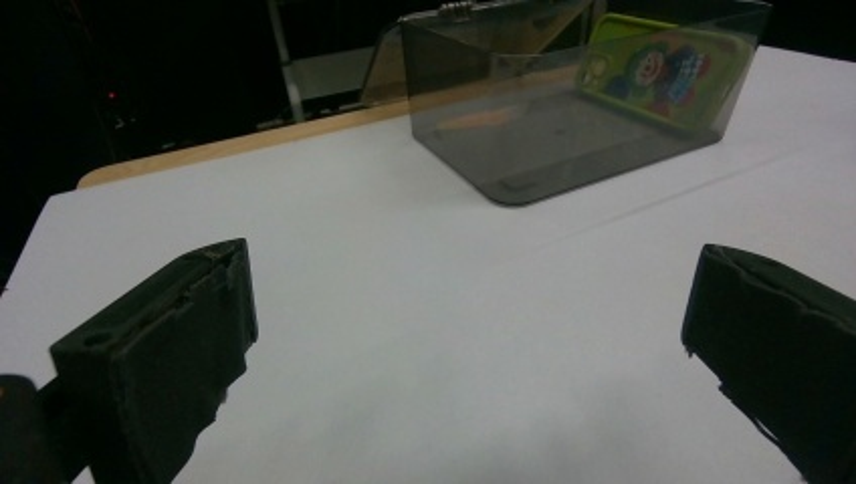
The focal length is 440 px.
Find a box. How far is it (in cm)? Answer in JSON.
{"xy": [566, 103], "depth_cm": 26.6}
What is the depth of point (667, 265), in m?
0.24
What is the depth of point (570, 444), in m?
0.16
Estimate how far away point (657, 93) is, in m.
0.30
